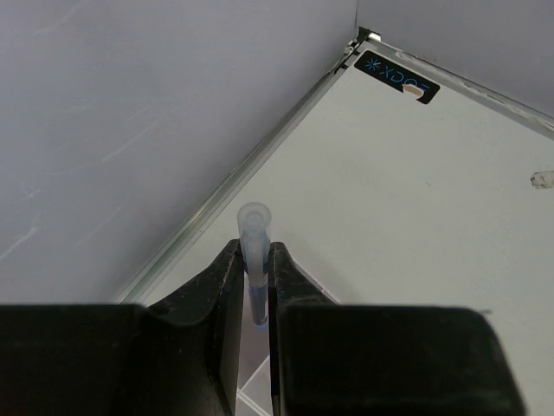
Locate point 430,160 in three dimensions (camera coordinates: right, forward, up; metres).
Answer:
(0.188, 0.396, 0.059)

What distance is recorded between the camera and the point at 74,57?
0.712 feet

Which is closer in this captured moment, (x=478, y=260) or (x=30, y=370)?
(x=30, y=370)

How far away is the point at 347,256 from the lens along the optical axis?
37.2cm

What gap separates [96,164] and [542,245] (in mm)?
438

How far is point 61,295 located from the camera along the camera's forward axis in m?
0.345

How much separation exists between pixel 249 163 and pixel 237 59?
0.149 metres

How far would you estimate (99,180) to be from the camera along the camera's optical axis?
0.295 meters

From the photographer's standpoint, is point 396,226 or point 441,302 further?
point 396,226

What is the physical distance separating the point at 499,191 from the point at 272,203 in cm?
25.4

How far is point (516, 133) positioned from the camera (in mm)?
393

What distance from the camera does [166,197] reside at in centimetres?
38.5

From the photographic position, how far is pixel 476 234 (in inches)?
14.22

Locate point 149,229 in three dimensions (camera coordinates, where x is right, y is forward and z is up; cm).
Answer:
(-14.1, 39.5, -2.1)

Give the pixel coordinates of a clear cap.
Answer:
[255, 227]

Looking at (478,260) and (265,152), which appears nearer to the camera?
(478,260)

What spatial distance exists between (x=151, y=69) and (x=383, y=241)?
282 mm

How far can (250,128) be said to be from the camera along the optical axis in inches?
17.16
